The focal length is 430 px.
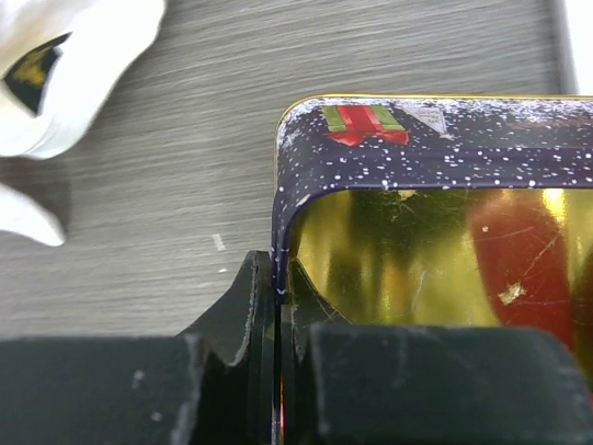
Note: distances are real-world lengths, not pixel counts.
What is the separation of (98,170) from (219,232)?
9.5 cm

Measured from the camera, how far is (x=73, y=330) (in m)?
0.287

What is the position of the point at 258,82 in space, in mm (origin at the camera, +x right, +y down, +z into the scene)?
(-24, -87, 264)

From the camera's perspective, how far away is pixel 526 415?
0.102ft

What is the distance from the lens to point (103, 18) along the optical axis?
8.47 inches

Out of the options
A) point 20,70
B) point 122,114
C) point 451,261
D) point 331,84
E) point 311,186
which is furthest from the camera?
point 122,114

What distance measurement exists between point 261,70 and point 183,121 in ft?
0.193

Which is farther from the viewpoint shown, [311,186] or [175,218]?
[175,218]

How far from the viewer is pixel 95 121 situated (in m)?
0.282

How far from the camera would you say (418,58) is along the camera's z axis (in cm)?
24.9

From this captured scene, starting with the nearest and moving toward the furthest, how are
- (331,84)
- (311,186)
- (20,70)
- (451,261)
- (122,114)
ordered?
(311,186) → (451,261) → (20,70) → (331,84) → (122,114)

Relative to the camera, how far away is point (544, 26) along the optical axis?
23.8cm

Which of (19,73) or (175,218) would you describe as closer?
(19,73)

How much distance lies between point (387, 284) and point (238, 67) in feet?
0.549

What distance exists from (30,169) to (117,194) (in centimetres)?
7.0

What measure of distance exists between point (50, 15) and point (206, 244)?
0.482ft

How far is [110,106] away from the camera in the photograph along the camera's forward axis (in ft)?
0.920

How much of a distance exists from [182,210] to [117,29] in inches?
4.35

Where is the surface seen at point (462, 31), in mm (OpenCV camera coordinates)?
(95, -110, 245)

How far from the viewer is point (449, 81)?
9.70 inches

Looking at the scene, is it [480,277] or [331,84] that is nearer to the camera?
[480,277]

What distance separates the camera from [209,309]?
96 millimetres

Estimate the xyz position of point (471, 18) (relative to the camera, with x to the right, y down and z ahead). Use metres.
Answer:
(0.100, -0.117, 0.244)
